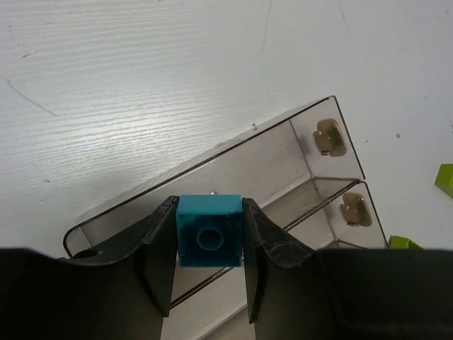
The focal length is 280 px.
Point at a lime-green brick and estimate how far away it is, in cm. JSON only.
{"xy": [444, 180], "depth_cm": 37.2}
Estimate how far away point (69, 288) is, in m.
0.048
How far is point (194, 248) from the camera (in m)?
0.140
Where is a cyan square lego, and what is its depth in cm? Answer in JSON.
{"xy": [208, 219], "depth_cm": 13.5}
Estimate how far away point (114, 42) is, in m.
0.228
